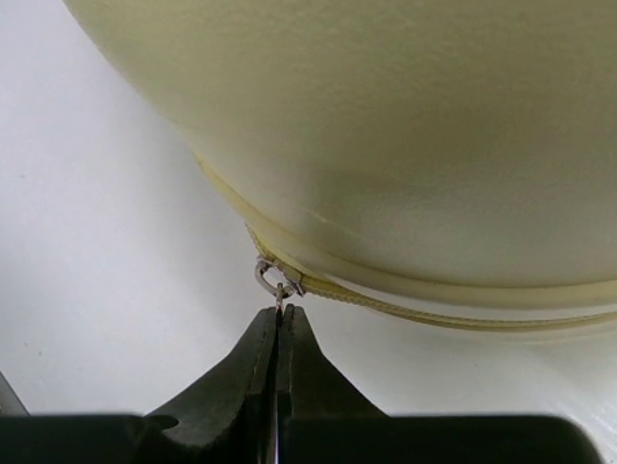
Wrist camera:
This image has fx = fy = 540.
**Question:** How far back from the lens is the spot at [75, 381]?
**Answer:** around 28.9 cm

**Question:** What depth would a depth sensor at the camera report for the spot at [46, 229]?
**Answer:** around 32.7 cm

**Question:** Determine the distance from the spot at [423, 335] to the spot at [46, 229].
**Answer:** around 23.6 cm

